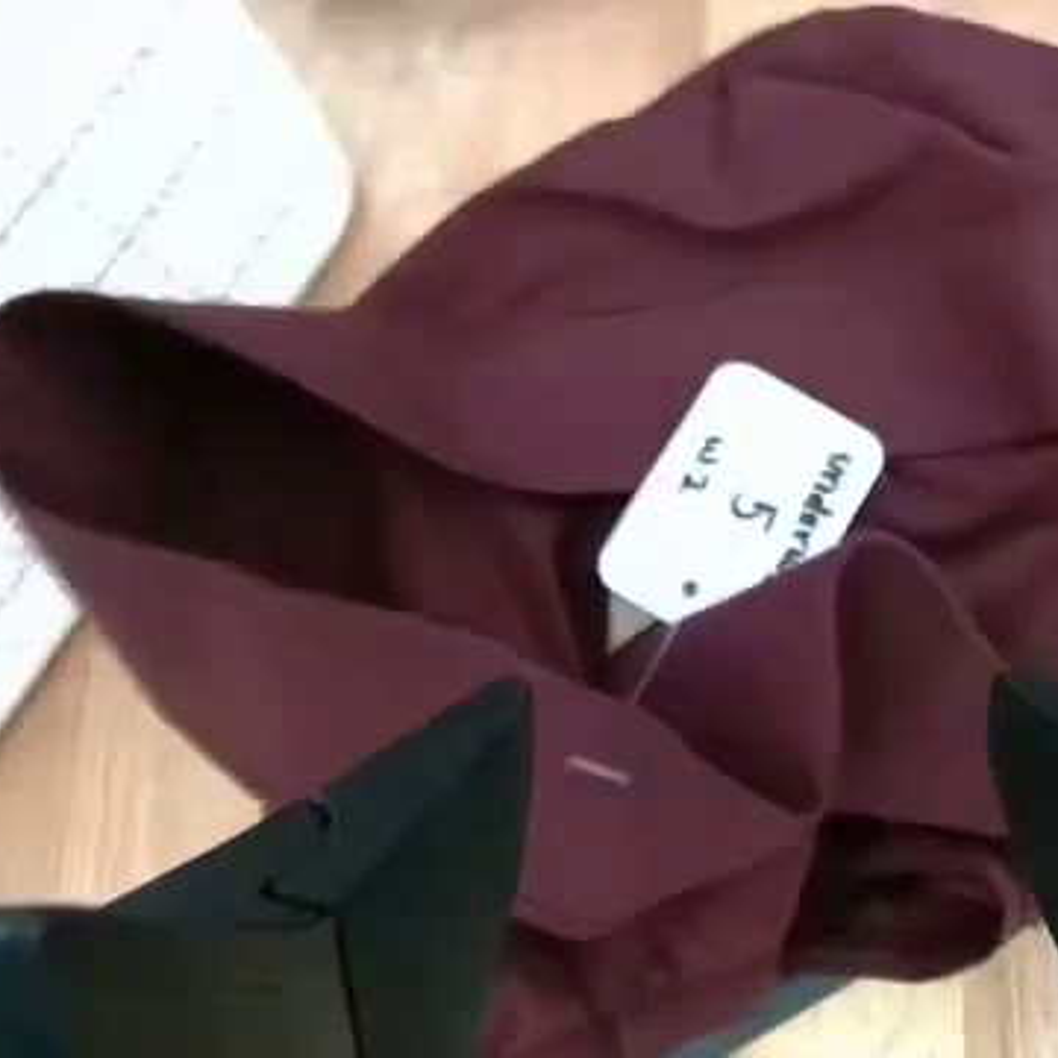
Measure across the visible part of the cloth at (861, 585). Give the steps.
Actual span: about 17.2 cm
Opposite edges: (682, 82), (992, 951)
Span in pixels = sqrt((992 - 682)^2 + (951 - 82)^2) = 923 px
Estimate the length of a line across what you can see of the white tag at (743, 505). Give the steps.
Actual span: about 4.9 cm
Opposite edges: (669, 621), (811, 401)
Span in pixels = sqrt((811 - 669)^2 + (621 - 401)^2) = 262 px
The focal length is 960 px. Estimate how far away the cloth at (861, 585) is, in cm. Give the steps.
Distance from the camera = focal length * actual span / span in pixels = 960 * 17.2 / 923 = 17.9 cm
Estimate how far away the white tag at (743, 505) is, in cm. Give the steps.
Distance from the camera = focal length * actual span / span in pixels = 960 * 4.9 / 262 = 18.0 cm
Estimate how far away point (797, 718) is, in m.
0.131
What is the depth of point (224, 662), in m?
0.135
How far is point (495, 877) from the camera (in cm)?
9.1
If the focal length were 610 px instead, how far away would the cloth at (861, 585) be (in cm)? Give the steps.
Distance from the camera = focal length * actual span / span in pixels = 610 * 17.2 / 923 = 11.4 cm
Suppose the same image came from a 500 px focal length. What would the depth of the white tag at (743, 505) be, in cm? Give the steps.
Distance from the camera = focal length * actual span / span in pixels = 500 * 4.9 / 262 = 9.4 cm
